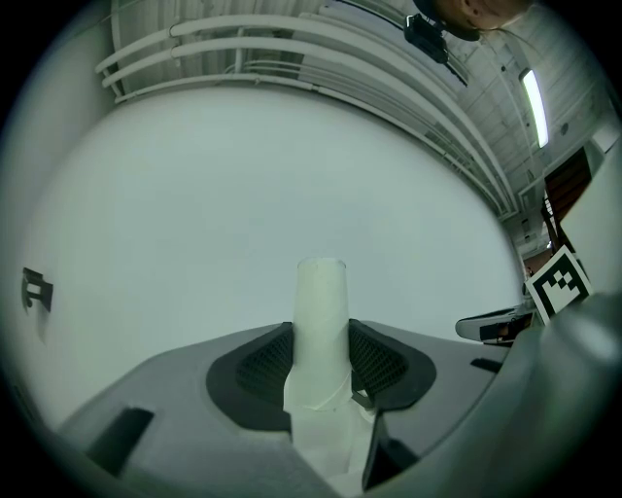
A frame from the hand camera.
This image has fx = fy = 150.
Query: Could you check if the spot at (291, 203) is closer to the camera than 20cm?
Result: No.
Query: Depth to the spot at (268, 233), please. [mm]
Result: 340mm.
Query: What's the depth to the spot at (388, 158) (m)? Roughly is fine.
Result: 0.69m.
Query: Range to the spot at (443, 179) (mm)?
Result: 911mm.
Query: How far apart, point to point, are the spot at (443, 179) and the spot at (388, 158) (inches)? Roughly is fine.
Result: 28in.
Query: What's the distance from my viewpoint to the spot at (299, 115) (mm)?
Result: 625mm.
